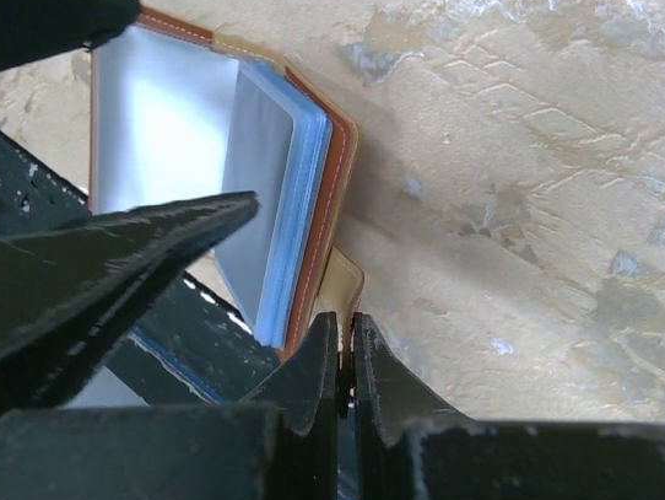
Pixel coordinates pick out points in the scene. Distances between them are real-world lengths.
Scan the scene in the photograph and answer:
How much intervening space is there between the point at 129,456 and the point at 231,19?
0.20 meters

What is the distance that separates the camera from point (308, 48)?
0.600 ft

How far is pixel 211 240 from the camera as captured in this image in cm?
13.4

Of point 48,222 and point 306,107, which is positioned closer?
point 306,107

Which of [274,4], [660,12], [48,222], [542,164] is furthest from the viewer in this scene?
[48,222]

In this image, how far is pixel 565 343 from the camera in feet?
0.56

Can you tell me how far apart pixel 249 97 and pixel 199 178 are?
50 mm

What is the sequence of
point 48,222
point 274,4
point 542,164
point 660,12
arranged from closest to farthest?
point 660,12
point 542,164
point 274,4
point 48,222

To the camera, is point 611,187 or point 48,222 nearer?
point 611,187

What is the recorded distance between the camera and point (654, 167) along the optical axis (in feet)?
0.45

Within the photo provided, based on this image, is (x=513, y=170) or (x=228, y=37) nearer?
(x=513, y=170)

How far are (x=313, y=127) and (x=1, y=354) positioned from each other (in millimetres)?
99

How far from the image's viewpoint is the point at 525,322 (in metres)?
0.17

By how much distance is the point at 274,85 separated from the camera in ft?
0.53

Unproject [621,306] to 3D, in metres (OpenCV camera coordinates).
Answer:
(0.096, 0.019, 0.156)

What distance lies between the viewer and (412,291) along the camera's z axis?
19.5 cm

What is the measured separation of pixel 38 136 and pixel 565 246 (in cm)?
29.0

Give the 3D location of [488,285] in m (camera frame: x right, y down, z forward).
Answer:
(0.058, 0.013, 0.177)

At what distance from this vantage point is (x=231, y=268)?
0.632 feet

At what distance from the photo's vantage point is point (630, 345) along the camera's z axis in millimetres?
158

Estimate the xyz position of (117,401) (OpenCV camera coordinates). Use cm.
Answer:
(-15.1, 10.6, 33.8)

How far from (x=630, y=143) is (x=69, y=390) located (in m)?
0.17

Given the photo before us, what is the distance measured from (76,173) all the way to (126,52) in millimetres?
123
